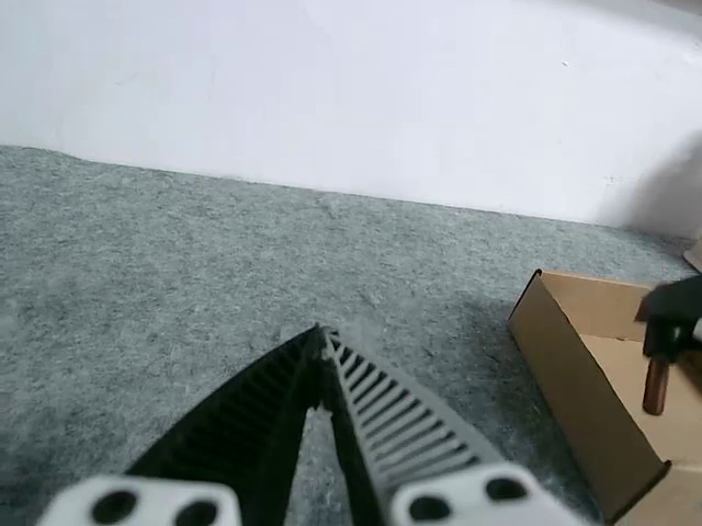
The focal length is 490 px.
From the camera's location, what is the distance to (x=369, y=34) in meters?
0.39

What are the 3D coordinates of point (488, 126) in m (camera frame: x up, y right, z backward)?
(0.127, 0.128, -0.461)

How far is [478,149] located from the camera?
0.47m

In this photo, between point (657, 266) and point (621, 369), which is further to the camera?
point (657, 266)

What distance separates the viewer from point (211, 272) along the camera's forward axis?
1.061 feet

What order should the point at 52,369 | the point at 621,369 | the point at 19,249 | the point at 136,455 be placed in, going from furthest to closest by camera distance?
the point at 621,369
the point at 19,249
the point at 52,369
the point at 136,455

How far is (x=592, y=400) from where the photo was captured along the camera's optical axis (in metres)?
0.26

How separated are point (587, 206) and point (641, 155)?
0.07 meters

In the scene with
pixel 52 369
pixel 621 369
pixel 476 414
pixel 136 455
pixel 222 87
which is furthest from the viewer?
pixel 222 87

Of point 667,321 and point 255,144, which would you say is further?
point 255,144

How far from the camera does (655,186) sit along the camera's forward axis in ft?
1.76

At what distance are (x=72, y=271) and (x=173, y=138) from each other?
0.528 feet

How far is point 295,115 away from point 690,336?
32.2cm

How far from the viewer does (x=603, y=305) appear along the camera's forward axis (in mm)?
344

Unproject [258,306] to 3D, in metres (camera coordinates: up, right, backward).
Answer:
(-0.027, -0.057, -0.307)

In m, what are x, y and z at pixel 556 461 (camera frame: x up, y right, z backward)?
(-0.104, 0.108, -0.260)

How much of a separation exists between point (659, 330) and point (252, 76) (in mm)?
330

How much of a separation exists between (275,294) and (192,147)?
176 mm

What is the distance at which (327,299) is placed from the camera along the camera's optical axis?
328mm

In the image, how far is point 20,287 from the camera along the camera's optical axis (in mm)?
273

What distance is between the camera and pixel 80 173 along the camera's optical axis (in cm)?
38.5

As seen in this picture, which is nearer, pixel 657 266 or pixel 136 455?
pixel 136 455

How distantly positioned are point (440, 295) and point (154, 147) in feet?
0.86
